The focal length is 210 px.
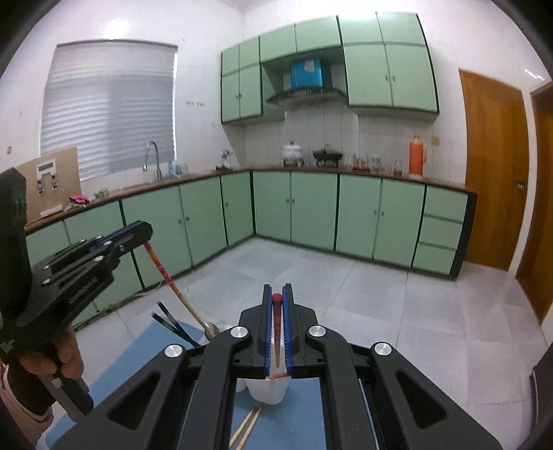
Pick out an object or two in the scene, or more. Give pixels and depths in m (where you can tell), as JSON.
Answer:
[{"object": "holder", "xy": [268, 393], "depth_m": 0.276}, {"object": "blue mat", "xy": [304, 426]}]

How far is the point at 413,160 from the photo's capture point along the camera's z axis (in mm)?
1322

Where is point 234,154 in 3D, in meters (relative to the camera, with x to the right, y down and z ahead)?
(-0.551, -1.064, 2.602)

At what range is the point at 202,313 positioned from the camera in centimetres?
123.8

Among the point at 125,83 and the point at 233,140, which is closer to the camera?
the point at 125,83

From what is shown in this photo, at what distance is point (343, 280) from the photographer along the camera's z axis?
1561mm

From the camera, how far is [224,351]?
0.06 meters

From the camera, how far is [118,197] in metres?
1.09

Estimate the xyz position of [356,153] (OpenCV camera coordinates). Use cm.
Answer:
(84.1, -86.4, 200.8)

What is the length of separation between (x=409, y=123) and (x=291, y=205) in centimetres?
149.8

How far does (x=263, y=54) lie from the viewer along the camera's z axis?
1.67 metres

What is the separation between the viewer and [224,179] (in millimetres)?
1881

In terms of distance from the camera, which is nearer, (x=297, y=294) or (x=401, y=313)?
(x=401, y=313)

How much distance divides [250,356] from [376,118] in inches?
91.80

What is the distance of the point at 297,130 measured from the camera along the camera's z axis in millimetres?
2280

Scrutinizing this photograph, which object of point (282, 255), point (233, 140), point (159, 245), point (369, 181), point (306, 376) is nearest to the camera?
point (306, 376)

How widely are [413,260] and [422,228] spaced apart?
0.29 metres

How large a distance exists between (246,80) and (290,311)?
8.407 ft
